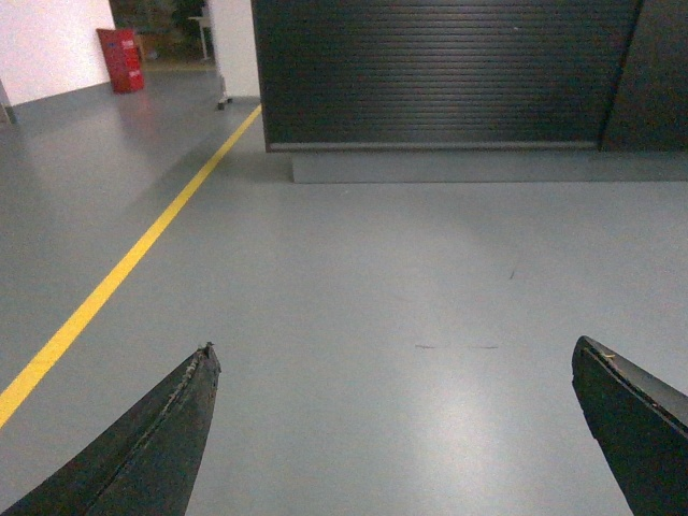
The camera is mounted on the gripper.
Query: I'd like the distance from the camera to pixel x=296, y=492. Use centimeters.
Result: Roughly 68.1 centimeters.
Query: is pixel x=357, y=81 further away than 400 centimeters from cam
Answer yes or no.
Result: No.
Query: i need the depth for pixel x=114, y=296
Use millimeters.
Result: Roughly 1131 millimeters.
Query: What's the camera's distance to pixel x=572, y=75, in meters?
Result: Roughly 1.589 meters.
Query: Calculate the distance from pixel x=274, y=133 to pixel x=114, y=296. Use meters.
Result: Roughly 0.853 meters.
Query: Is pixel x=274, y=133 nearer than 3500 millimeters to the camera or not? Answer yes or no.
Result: Yes.
